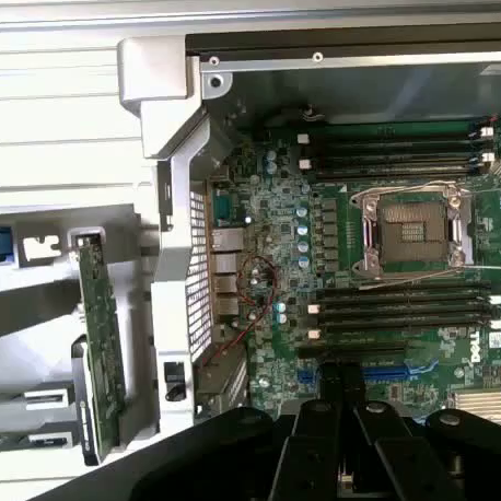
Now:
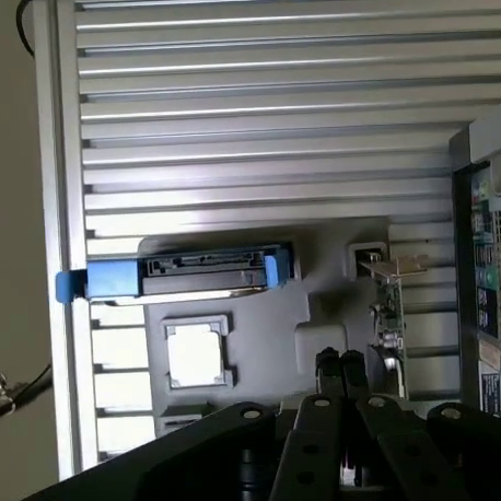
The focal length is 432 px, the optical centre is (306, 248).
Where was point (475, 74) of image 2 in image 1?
hidden
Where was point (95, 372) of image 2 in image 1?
out of view
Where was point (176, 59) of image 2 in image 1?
out of view
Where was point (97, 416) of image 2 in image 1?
out of view
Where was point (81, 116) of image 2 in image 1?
out of view
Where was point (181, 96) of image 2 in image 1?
out of view
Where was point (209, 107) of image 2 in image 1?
out of view
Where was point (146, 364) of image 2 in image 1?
out of view
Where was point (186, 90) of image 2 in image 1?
out of view
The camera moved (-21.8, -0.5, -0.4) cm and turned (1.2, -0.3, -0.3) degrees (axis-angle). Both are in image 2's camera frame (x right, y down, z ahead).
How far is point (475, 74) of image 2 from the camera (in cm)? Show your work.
Same point in image 1: hidden, so can't triangulate
Estimated depth ≈ 37.7 cm
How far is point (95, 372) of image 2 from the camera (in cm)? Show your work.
Same point in image 1: out of view, so can't triangulate
Estimated depth ≈ 38.2 cm
